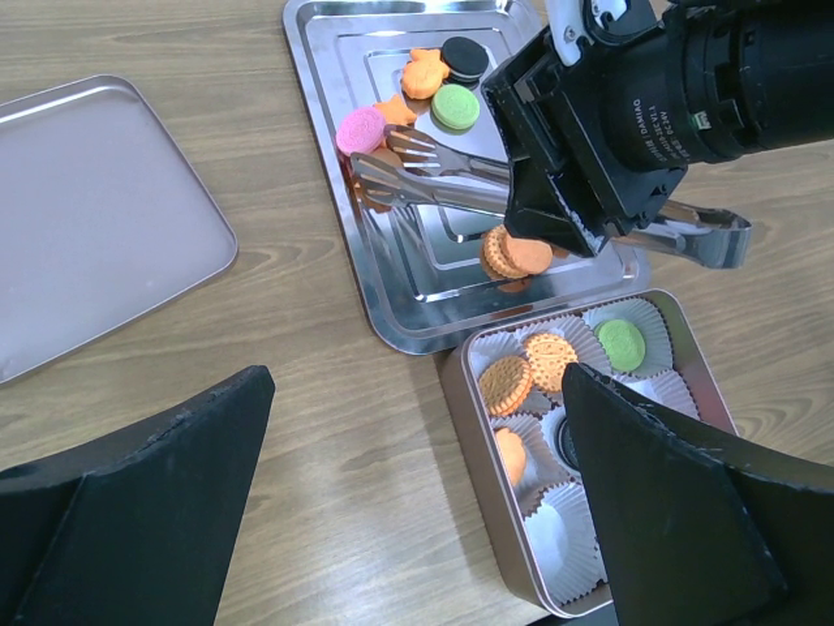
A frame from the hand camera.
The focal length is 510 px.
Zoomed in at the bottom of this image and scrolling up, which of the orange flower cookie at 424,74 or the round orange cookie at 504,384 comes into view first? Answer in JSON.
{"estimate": "the round orange cookie"}
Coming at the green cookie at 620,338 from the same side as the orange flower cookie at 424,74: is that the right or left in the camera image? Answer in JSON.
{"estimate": "left"}
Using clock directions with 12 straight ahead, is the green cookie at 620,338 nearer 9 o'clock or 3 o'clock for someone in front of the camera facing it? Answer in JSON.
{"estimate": "9 o'clock"}
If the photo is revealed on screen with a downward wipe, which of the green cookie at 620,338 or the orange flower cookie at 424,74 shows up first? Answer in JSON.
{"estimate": "the orange flower cookie"}
